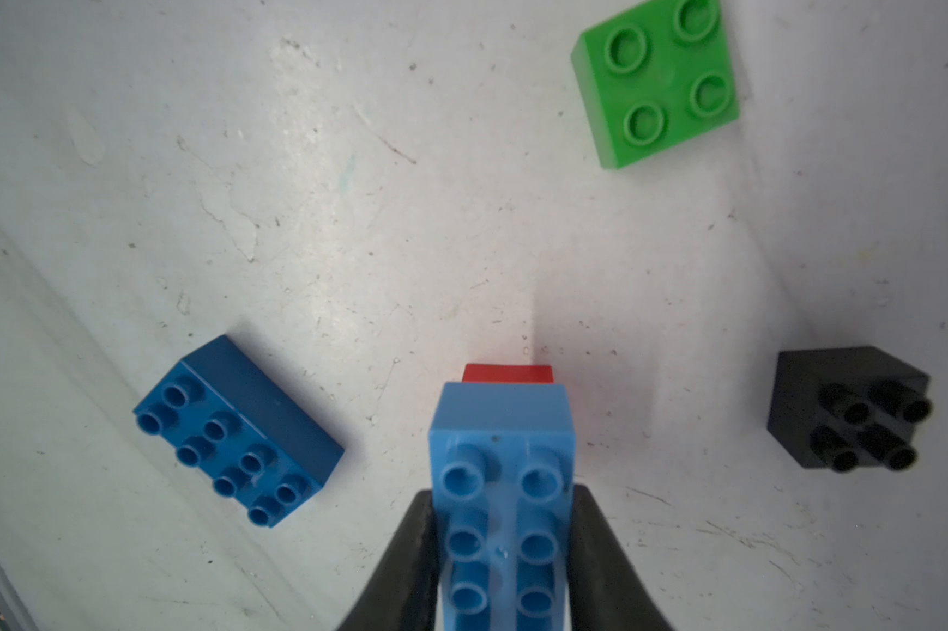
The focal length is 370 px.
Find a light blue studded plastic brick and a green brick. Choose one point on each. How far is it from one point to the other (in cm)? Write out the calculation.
Light blue studded plastic brick: pixel (502, 442), depth ≈ 7.2 cm
Green brick: pixel (651, 61), depth ≈ 8.9 cm
Gap across the image ≈ 8.8 cm
Depth gap = 8.9 - 7.2 = 1.7 cm
Total distance = sqrt(gap across the image^2 + depth gap^2) = sqrt(8.8^2 + 1.7^2) = 9.0 cm
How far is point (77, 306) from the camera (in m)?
0.139
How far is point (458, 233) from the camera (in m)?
0.122
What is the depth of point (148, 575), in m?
0.183
